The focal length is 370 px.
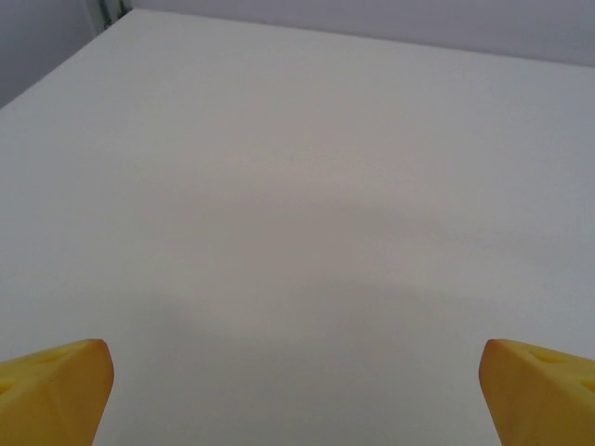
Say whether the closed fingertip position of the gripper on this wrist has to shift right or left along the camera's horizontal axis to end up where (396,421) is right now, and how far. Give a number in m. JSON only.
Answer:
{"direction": "right", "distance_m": 0.037}

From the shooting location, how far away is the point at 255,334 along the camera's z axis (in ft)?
0.52

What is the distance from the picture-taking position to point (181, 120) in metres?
0.26

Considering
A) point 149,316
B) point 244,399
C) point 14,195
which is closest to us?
point 244,399

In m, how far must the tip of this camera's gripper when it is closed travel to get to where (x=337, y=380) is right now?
0.06

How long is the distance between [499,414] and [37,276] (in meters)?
0.20

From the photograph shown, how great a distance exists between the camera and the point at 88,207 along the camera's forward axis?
20.4 cm

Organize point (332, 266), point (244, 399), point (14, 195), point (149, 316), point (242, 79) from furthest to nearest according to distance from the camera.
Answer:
1. point (242, 79)
2. point (14, 195)
3. point (332, 266)
4. point (149, 316)
5. point (244, 399)

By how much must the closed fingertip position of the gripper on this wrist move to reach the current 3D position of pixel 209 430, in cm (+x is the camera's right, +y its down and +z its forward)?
(-3.3, 4.2, 4.1)

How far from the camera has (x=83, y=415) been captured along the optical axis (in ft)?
0.27

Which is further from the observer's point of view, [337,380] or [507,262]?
[507,262]

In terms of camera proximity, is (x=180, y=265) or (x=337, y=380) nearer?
(x=337, y=380)

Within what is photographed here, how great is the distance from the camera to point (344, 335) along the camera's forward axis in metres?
0.16

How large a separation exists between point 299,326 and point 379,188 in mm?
103

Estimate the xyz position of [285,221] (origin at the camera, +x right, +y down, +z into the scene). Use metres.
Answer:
(-0.005, -0.001, 0.202)

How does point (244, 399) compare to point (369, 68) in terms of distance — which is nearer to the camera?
point (244, 399)

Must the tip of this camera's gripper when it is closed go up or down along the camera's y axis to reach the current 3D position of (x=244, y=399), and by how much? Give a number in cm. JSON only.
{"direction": "down", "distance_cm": 3.4}

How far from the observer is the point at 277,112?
271mm

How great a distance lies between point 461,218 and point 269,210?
11.0 centimetres

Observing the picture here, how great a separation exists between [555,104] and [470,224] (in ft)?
0.57

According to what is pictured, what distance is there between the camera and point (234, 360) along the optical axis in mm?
151

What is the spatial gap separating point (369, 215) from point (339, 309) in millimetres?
63

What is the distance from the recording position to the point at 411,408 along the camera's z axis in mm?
142

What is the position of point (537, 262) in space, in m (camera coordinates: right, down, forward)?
(0.128, 0.021, 0.190)

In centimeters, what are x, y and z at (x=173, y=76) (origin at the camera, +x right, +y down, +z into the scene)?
(-10.0, -12.2, 30.1)

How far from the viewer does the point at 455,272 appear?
0.603 ft

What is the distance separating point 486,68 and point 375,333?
0.961ft
